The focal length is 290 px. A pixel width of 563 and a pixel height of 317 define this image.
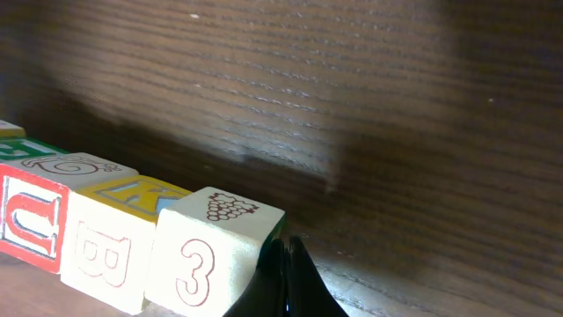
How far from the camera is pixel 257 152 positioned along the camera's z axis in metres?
0.106

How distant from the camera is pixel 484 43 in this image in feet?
0.280

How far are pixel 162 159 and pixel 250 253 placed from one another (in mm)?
63

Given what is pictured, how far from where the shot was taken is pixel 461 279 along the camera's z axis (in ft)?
0.303

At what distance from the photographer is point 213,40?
0.106 meters

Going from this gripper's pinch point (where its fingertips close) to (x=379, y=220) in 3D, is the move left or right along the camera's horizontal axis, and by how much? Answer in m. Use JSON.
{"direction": "right", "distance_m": 0.035}

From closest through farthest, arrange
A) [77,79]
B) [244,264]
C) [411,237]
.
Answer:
[244,264] → [411,237] → [77,79]

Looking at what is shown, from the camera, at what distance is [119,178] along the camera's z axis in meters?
0.101

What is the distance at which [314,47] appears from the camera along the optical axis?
0.098 meters

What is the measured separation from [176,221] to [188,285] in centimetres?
1.8

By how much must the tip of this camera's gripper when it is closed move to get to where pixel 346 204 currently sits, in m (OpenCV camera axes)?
(0.024, -0.018, 0.005)

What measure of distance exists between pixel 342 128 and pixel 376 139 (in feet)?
0.038

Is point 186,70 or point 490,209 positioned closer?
point 490,209

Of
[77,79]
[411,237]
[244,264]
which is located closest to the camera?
[244,264]

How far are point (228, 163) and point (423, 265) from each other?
0.253 ft

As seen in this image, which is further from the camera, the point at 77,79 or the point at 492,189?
the point at 77,79

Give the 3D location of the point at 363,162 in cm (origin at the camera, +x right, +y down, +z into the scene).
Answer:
(2.9, 0.2, 9.7)

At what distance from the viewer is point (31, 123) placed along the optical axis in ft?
0.433

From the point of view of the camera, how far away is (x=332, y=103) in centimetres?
9.8

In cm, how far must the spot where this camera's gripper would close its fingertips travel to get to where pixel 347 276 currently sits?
2.7

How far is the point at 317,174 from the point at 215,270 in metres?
0.046

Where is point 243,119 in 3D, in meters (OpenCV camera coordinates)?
(-0.013, -0.014, 0.106)

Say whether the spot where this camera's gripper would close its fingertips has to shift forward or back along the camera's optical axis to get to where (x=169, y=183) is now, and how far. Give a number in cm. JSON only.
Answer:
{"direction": "forward", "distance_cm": 2.1}

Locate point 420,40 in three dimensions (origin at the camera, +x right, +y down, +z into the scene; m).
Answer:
(0.045, -0.037, 0.089)

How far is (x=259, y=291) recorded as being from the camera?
0.061 meters

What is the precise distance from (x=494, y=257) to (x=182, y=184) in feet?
0.368

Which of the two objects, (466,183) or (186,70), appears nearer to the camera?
(466,183)
